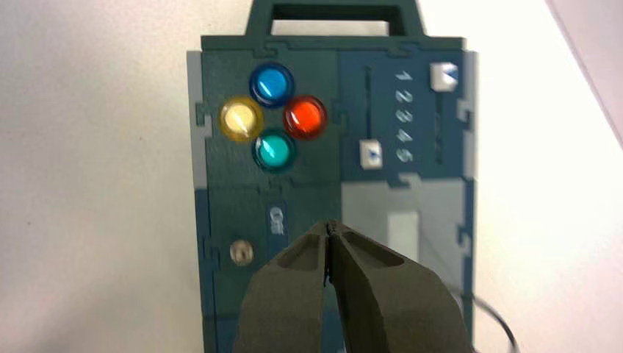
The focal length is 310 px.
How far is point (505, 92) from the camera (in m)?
0.333
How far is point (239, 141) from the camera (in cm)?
22.9
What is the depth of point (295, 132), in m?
0.227
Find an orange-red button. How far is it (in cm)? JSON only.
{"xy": [303, 112], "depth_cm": 22.2}
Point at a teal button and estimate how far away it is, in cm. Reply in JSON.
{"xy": [275, 151], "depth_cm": 22.3}
